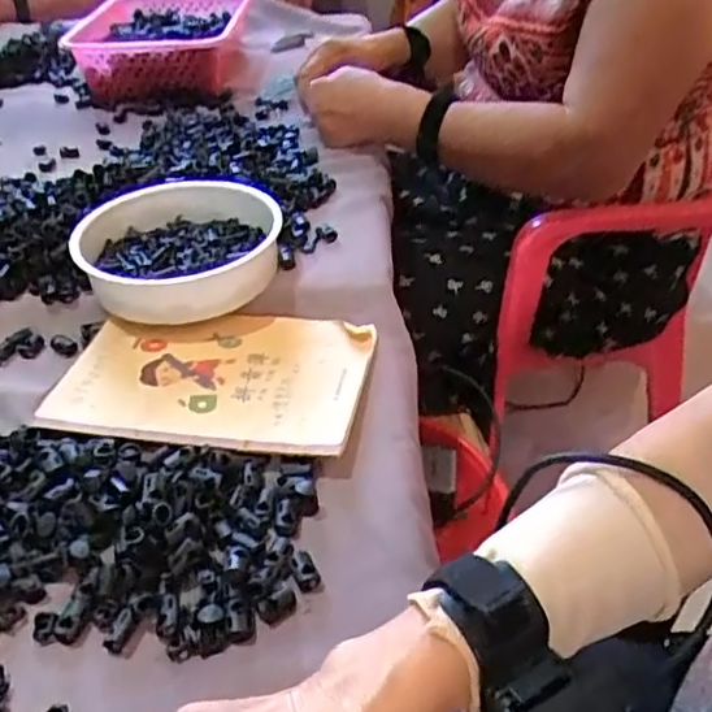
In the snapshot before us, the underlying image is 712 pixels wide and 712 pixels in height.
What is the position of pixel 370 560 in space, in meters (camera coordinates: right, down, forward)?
(0.008, 0.111, 0.400)

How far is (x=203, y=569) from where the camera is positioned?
39.3cm

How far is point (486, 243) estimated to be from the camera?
84.5 centimetres

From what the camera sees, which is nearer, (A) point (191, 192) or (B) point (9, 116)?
(A) point (191, 192)

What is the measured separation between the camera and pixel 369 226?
68.9cm

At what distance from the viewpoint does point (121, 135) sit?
88.4cm

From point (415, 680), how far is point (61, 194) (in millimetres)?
550

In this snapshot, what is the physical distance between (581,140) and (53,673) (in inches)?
24.18

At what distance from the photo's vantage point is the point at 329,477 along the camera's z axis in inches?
18.13

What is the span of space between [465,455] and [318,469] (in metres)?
0.278

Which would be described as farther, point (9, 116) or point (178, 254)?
point (9, 116)

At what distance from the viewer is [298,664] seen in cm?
36.4

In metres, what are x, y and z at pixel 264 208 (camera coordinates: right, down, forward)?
(-0.075, -0.121, 0.608)

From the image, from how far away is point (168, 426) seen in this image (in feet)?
1.584

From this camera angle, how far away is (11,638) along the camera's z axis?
0.379 metres

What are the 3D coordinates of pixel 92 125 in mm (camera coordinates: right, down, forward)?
(-320, -281, 899)

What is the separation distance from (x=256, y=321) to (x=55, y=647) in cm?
27.7

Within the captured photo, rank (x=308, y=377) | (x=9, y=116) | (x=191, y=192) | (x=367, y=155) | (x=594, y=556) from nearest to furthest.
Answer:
(x=594, y=556)
(x=308, y=377)
(x=191, y=192)
(x=367, y=155)
(x=9, y=116)

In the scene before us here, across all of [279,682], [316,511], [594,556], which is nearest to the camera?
[594,556]

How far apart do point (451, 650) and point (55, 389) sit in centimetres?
34.0

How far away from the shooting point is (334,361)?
1.735 feet

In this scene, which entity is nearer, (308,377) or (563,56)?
(308,377)
